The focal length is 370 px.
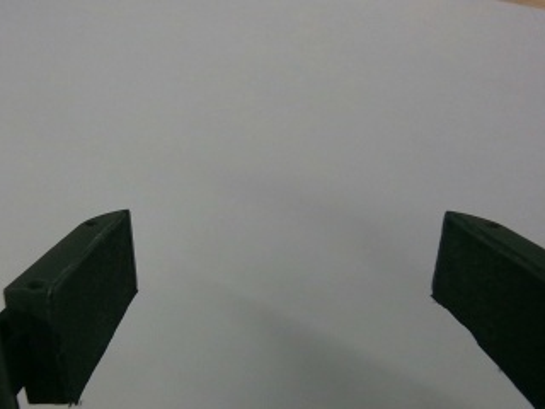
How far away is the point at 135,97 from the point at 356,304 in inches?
7.14

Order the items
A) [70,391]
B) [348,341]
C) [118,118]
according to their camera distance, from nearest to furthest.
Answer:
[70,391] < [348,341] < [118,118]

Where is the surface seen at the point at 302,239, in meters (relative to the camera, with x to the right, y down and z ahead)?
(0.013, 0.016, 0.172)

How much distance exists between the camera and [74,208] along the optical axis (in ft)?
0.57

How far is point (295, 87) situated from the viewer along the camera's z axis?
249 mm

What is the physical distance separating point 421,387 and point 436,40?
27.4cm

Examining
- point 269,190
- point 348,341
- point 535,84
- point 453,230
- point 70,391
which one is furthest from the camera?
point 535,84

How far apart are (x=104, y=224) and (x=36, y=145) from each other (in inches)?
6.10

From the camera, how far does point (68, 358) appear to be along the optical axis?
0.211 feet

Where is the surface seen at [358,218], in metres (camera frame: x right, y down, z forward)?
(0.041, 0.007, 0.182)

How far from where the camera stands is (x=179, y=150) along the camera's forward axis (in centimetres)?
20.4

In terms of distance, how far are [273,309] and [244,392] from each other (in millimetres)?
33

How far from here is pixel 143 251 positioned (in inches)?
6.38

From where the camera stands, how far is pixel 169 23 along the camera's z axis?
298 millimetres

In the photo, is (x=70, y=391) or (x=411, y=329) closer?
(x=70, y=391)

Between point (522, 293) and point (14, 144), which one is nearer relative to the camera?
point (522, 293)

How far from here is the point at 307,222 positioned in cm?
17.9

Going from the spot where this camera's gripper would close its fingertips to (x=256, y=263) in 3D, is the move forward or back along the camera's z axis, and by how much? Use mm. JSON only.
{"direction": "forward", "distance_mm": 50}

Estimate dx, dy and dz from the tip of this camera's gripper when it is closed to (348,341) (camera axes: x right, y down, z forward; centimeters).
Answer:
(2.7, 4.6, 3.1)

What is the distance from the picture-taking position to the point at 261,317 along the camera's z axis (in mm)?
147

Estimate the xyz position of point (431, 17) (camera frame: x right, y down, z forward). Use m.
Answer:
(0.140, -0.164, 0.333)

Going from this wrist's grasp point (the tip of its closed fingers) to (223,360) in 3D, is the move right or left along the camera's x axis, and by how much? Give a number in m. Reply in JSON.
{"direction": "left", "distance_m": 0.020}

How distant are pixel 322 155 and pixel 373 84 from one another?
85 mm

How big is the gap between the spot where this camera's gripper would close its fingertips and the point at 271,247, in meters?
0.06

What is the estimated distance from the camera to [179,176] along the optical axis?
0.19m

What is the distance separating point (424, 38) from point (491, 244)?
27.7cm

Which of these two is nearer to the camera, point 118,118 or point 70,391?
point 70,391
